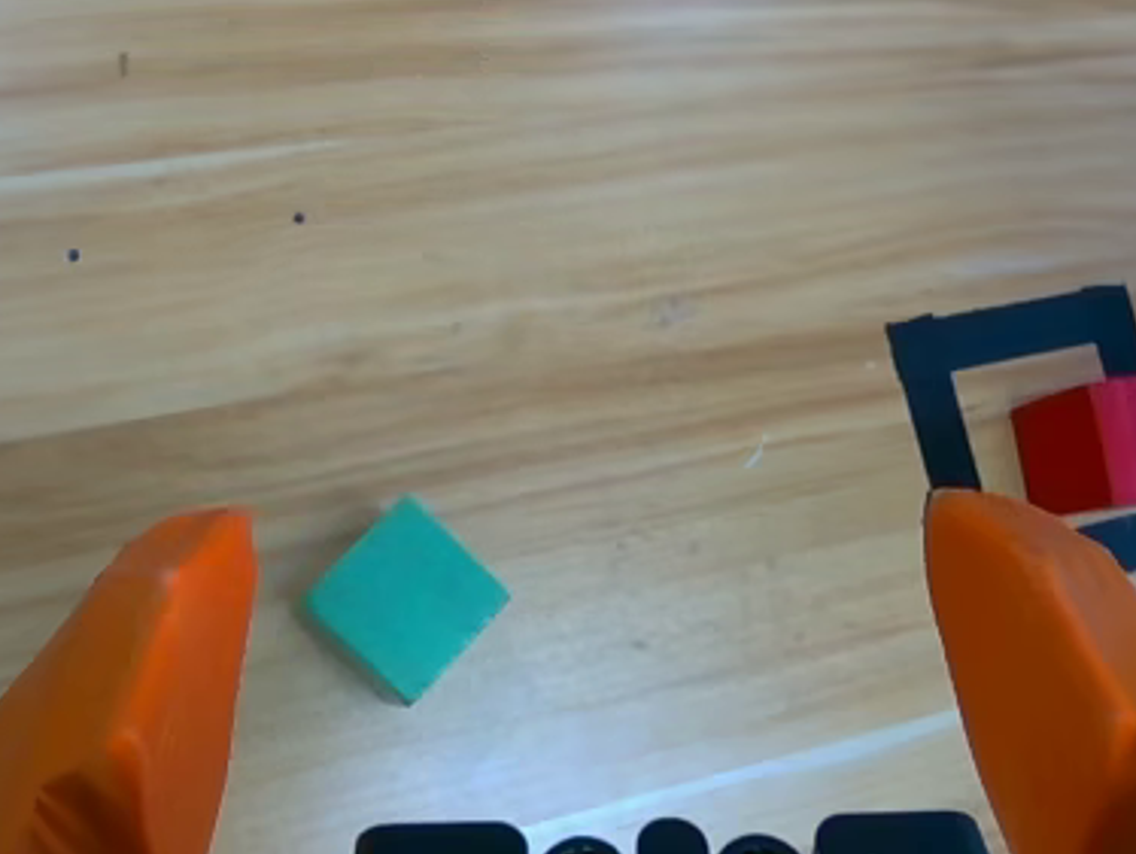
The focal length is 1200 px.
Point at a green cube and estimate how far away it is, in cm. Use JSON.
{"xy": [408, 600], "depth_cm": 31.4}
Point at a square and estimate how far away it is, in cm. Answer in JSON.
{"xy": [943, 399], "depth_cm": 40.9}
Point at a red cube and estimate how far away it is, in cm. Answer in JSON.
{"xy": [1110, 445], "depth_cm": 37.7}
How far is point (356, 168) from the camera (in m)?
0.37
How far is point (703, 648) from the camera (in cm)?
37.4
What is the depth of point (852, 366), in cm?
40.3
